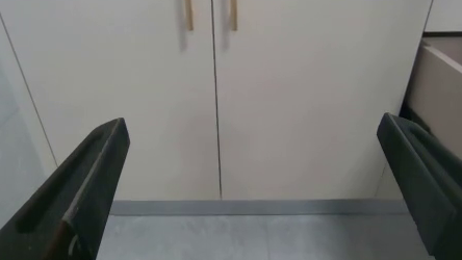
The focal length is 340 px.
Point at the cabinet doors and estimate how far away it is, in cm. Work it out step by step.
Pixel: (209, 66)
Edge pixels: (25, 78), (214, 70)
Size in pixels = √((214 − 25)² + (78 − 70)²) = 189 px
True size ≈ 38.6 cm
Distance = focal length × true size ÷ size in pixels = 340 × 38.6 ÷ 189 = 69.4 cm
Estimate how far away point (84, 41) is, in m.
0.642
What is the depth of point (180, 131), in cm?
76.6
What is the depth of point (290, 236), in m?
0.921
